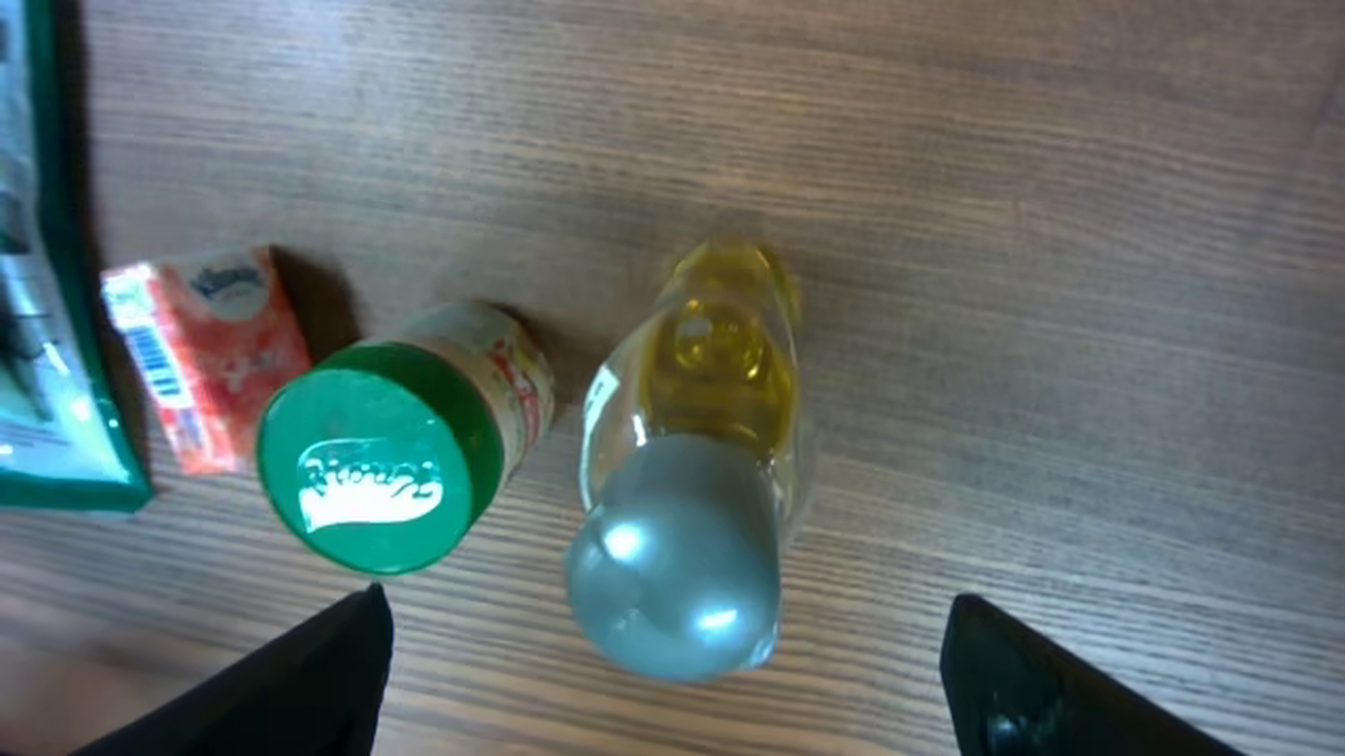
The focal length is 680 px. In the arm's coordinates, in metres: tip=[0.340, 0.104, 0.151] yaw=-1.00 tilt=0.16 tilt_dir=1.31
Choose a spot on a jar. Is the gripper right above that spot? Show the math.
Jar: pixel (389, 463)
Spot straight below the gripper: (664, 624)
Error right in the image ≈ -0.086 m
Error up in the image ≈ -0.019 m (measured in the arm's xy plane; from this camera angle, the point appears above the landing spot)
Image right, in the arm's axes = (cos(yaw), sin(yaw)) = (cos(-1.00), sin(-1.00)) = (0.540, -0.841)
Image up, in the arm's axes = (-sin(yaw), cos(yaw)) = (0.841, 0.540)
Move = error right × image right + error up × image up = -0.086 × (0.540, -0.841) + (-0.019) × (0.841, 0.540) = (-0.062, 0.062) m
New position = tip + move = (0.340, 0.104) + (-0.062, 0.062) = (0.278, 0.166) m
Length of the move = √((-0.062)² + 0.062²) = 0.088 m
Lined up (within 0.02 m)? 0.088 ≥ 0.02, so no
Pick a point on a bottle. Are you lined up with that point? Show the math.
Bottle: pixel (694, 484)
Spot straight below the gripper: (664, 624)
Error right in the image ≈ 0.003 m
Error up in the image ≈ 0.017 m
Image right, in the arm's axes = (cos(yaw), sin(yaw)) = (cos(-1.00), sin(-1.00)) = (0.540, -0.841)
Image up, in the arm's axes = (-sin(yaw), cos(yaw)) = (0.841, 0.540)
Move = error right × image right + error up × image up = 0.003 × (0.540, -0.841) + 0.017 × (0.841, 0.540) = (0.016, 0.007) m
New position = tip + move = (0.340, 0.104) + (0.016, 0.007) = (0.356, 0.111) m
Length of the move = √(0.016² + 0.007²) = 0.017 m
Lined up (within 0.02 m)? 0.017 < 0.02, so yes
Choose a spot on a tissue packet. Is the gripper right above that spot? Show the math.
Tissue packet: pixel (211, 345)
Spot straight below the gripper: (664, 624)
Error right in the image ≈ -0.168 m
Error up in the image ≈ 0.002 m
Image right, in the arm's axes = (cos(yaw), sin(yaw)) = (cos(-1.00), sin(-1.00)) = (0.540, -0.841)
Image up, in the arm's axes = (-sin(yaw), cos(yaw)) = (0.841, 0.540)
Move = error right × image right + error up × image up = -0.168 × (0.540, -0.841) + 0.002 × (0.841, 0.540) = (-0.089, 0.142) m
New position = tip + move = (0.340, 0.104) + (-0.089, 0.142) = (0.251, 0.246) m
Length of the move = √((-0.089)² + 0.142²) = 0.168 m
Lined up (within 0.02 m)? 0.168 ≥ 0.02, so no
